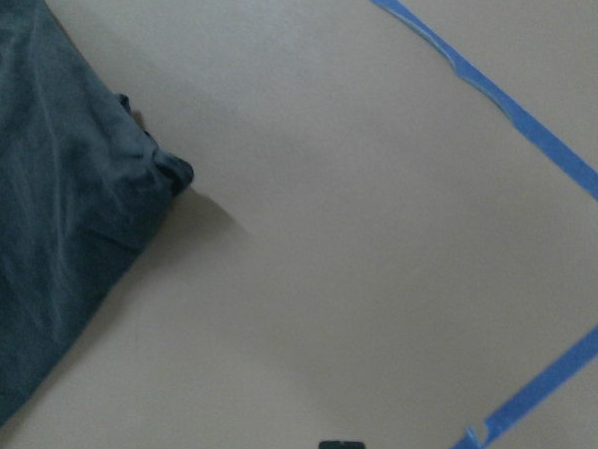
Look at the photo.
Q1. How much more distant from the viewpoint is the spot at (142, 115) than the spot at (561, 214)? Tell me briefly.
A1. Depth difference is 0.064 metres.

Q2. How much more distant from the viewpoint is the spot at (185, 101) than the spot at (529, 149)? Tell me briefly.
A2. Depth difference is 0.051 metres.

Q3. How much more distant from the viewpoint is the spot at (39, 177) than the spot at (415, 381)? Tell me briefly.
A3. Depth difference is 0.055 metres.

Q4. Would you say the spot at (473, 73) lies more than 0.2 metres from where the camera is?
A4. Yes

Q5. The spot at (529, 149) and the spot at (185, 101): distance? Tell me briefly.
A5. 0.196 metres

